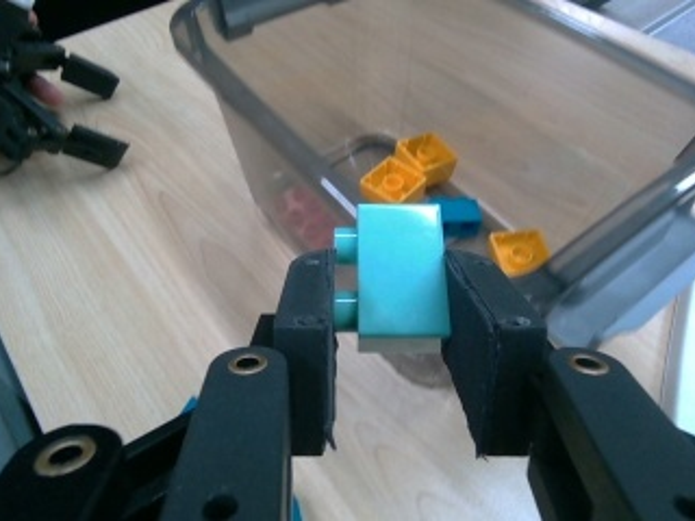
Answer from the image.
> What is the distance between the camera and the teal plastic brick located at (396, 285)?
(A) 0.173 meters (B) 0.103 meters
B
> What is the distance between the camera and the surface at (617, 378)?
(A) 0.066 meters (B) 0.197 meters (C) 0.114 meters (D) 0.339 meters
A
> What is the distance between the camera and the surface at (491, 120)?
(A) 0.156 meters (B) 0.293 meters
B
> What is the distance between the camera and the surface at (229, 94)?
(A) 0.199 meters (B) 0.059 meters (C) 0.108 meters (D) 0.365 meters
A
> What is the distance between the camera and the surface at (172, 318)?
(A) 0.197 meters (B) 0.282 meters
B
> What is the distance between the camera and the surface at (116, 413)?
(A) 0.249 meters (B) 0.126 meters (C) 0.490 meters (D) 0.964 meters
A
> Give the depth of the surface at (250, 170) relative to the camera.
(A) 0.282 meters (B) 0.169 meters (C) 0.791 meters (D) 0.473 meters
A
